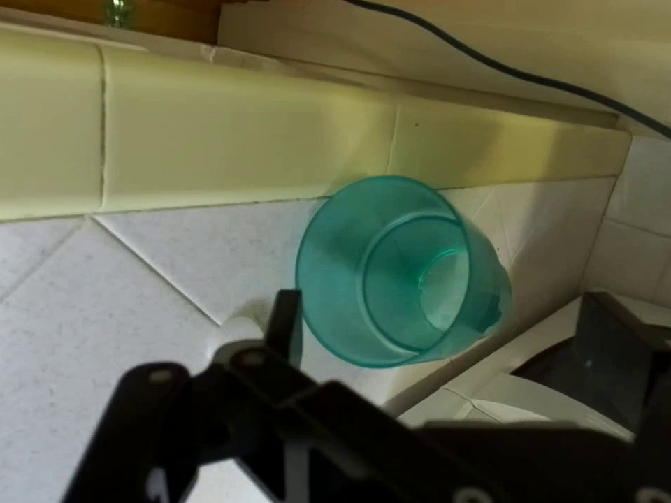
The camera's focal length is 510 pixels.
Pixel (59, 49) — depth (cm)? 14.9 cm
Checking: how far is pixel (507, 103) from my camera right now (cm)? 61.0 cm
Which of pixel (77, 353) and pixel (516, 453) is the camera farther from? pixel (77, 353)
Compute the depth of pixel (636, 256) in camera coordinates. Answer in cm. 62.9 cm
